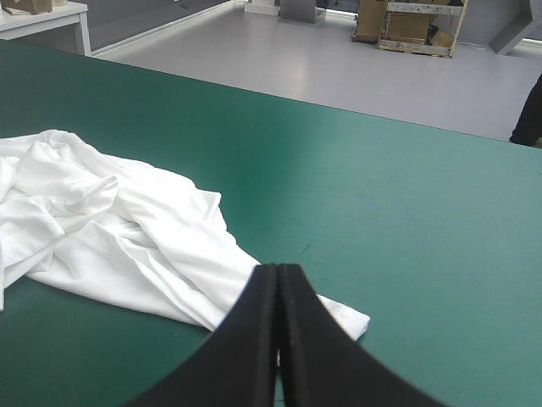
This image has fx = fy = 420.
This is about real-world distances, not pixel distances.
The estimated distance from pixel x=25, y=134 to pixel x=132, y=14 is 444.2 centimetres.
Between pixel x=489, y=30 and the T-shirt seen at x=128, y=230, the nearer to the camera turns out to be the T-shirt seen at x=128, y=230.
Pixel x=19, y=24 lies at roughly 199.3 centimetres from the camera.
